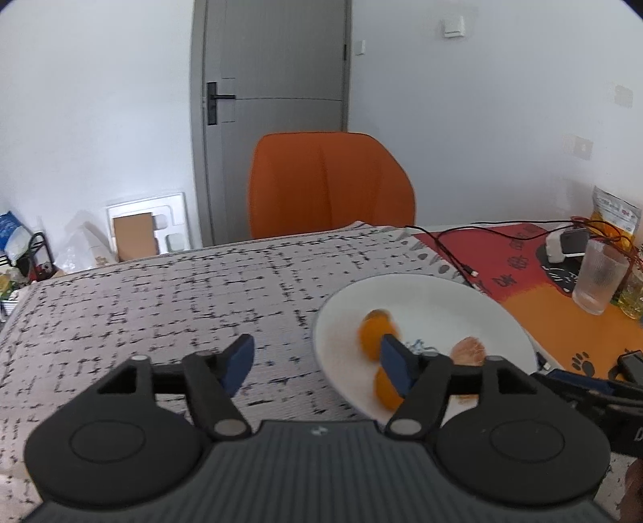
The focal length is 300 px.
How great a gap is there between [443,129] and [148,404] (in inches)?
45.88

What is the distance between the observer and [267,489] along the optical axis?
0.136 ft

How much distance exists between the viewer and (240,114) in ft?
4.504

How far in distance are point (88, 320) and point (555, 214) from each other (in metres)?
1.003

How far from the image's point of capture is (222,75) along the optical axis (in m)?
1.229

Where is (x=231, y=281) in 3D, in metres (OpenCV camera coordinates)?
(-0.110, 0.015, 0.363)

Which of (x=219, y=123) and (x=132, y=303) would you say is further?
(x=219, y=123)

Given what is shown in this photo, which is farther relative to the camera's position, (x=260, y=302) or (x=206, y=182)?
(x=206, y=182)

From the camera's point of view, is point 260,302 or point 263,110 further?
point 263,110

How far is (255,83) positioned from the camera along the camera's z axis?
51.87 inches

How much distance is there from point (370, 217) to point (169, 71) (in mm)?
1275

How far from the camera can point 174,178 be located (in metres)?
1.403

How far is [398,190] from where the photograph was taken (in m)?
0.775

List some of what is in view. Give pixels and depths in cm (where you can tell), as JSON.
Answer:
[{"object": "ribbed clear glass", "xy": [599, 277]}, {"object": "white plate", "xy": [450, 289], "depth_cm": 30.5}, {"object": "orange", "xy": [372, 331], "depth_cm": 24.9}]

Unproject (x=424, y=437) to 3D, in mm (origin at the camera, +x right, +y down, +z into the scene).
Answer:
(24, 38, 57)

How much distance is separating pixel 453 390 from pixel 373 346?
0.537 ft

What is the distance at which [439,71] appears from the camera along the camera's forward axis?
2.877 feet

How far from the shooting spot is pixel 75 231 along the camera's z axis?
1.170 m
